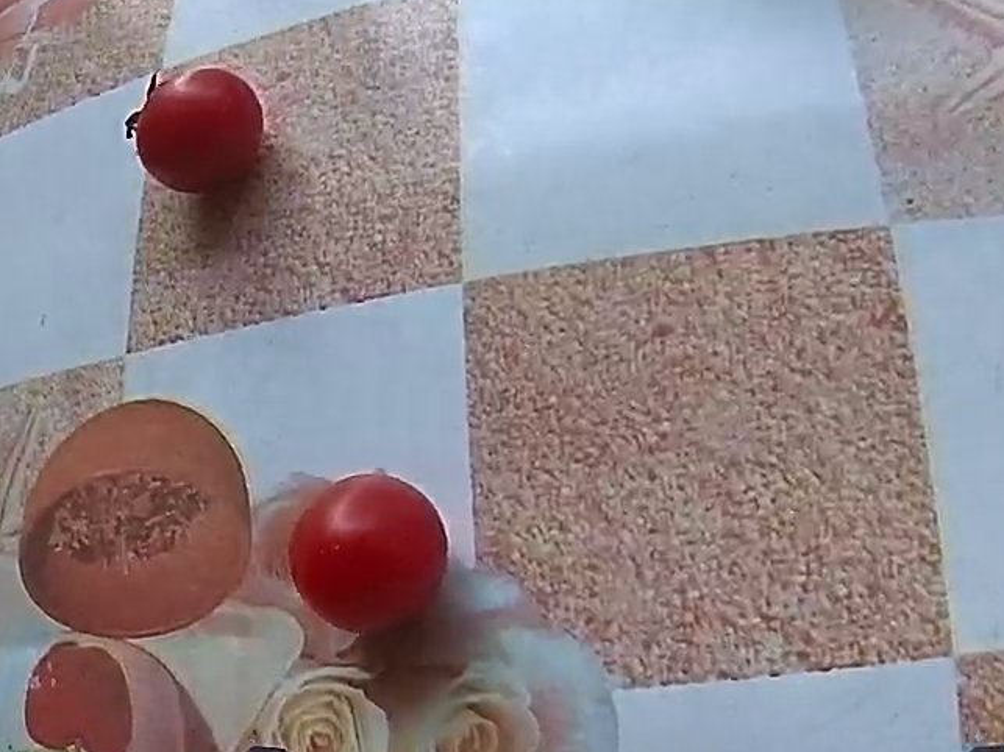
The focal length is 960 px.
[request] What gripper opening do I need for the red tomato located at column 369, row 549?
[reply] 0.022 metres
